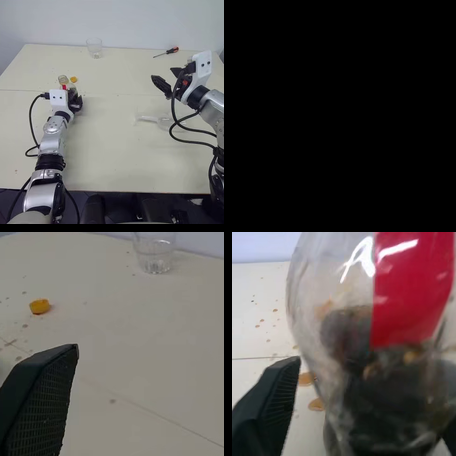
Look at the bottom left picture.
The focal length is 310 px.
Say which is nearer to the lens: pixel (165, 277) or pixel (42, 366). It's pixel (42, 366).
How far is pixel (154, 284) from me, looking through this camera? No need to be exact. Somewhere near 539mm.
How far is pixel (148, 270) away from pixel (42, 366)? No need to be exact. Around 519mm, point to point.
